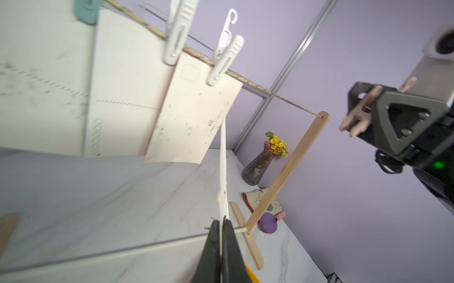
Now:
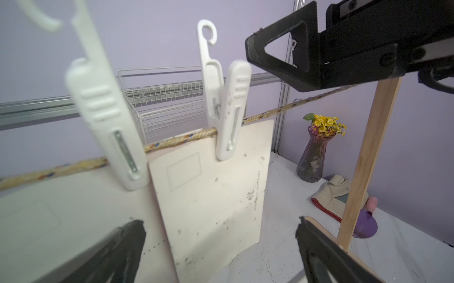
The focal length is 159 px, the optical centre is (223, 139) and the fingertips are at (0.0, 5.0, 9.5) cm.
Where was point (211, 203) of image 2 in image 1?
[190, 108]
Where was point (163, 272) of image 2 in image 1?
[145, 129]
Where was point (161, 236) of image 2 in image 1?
[158, 104]
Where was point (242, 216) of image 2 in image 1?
[200, 134]
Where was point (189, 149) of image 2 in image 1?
[198, 63]
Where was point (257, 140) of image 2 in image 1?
[230, 92]
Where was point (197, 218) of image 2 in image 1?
[179, 110]
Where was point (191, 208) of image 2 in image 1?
[180, 100]
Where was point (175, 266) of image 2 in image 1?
[154, 128]
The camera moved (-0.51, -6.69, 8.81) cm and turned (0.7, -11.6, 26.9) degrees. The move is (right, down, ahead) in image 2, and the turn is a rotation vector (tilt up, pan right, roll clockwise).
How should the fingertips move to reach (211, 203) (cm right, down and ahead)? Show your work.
In image 1: (190, 108)
Lens distortion: small, but non-square pixels can throw off triangulation
Depth ≈ 12.1 cm
Right of the camera ≈ -0.9 cm
Down from the camera ≈ 4.6 cm
From the fingertips = (right, down, depth) − fingertips = (-0.9, 4.6, 12.1) − (0.0, 5.0, 9.5) = (-0.9, -0.4, 2.6) cm
Is that point where the fingertips would close? no
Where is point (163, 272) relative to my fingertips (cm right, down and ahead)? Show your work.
In image 1: (145, 129)
Lens distortion: small
Without the rotation = (145, 129) rotated by (-0.7, 11.6, -26.9) degrees = (185, 158)
Shift in y = 158 − 272 = -114 px
Pixels from centre = 158 − 139 = 19 px
Depth = (focal length × move down − pixels from centre × move ahead) / shift = (159 × (-6.69) − 19 × 8.81) / (-114) = (-1063.71 − 167.39) / (-114) = -1231.1 / (-114) = 10.8 cm
Right of the camera ≈ -4.1 cm
Down from the camera ≈ 8.5 cm
From the fingertips = (right, down, depth) − fingertips = (-4.1, 8.5, 10.8) − (0.0, 5.0, 9.5) = (-4.1, 3.5, 1.3) cm
Is that point where the fingertips would close? no
